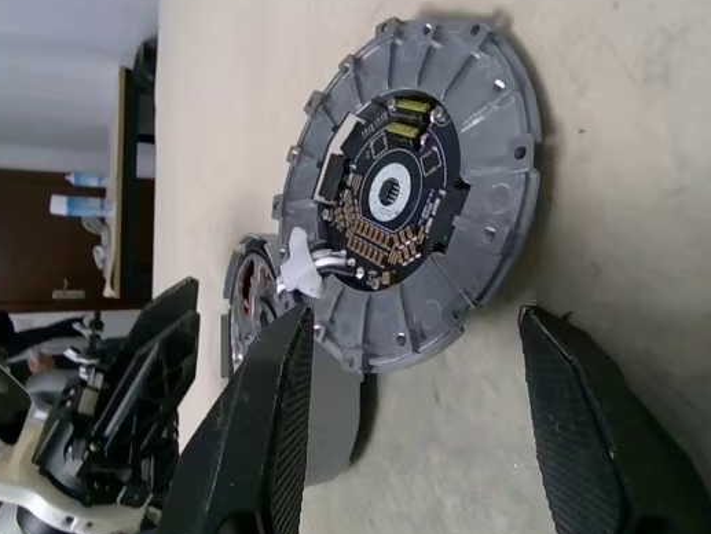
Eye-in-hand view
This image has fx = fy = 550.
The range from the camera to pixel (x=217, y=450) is 6.6 cm.
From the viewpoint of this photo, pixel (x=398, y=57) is 13.2 cm away.
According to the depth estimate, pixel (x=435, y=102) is 12.3 cm from the camera.
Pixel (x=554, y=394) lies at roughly 8.1 cm from the camera.
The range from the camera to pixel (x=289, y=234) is 16.1 cm.
